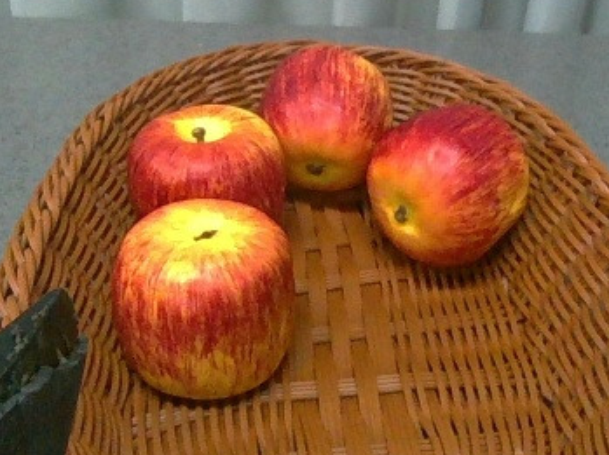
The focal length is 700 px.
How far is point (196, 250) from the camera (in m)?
0.240
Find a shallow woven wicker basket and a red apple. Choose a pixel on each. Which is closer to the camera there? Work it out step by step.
Shallow woven wicker basket: at (470, 412), depth ≈ 25.6 cm
Red apple: at (325, 98), depth ≈ 34.2 cm
Depths: 25.6 < 34.2
Answer: shallow woven wicker basket
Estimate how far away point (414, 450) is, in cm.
24.2
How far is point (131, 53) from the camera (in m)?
0.583
